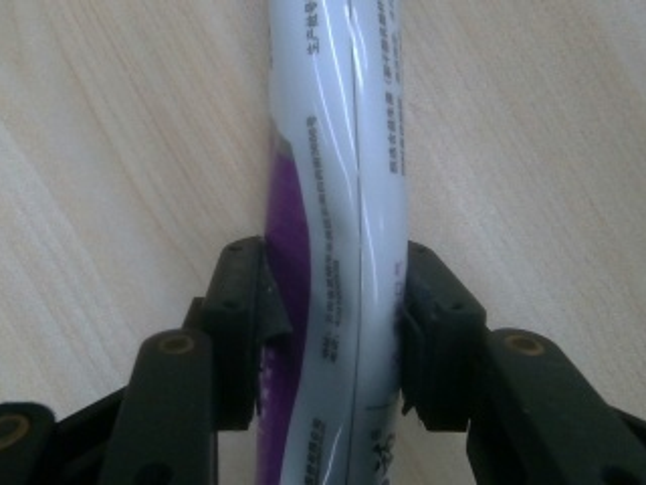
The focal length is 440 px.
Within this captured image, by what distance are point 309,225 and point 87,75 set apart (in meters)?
0.08

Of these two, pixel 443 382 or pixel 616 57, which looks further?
pixel 616 57

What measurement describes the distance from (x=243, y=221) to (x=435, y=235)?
5.0 centimetres

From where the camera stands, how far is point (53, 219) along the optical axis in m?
0.11

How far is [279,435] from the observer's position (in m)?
0.09

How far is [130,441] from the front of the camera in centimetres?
4.7

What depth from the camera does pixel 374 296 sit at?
7.9 centimetres

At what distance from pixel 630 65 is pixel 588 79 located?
11 mm

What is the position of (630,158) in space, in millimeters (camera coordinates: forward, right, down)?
(118, 77, -21)

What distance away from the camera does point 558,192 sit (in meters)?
0.12

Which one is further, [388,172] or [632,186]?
[632,186]

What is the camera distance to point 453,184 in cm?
11.6

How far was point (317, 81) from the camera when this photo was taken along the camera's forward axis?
0.08 meters

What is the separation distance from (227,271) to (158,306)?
44 mm

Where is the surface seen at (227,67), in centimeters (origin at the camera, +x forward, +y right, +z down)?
(11.1, -2.5, -4.5)

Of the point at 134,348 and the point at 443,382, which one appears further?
the point at 134,348

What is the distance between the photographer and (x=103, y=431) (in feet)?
0.20
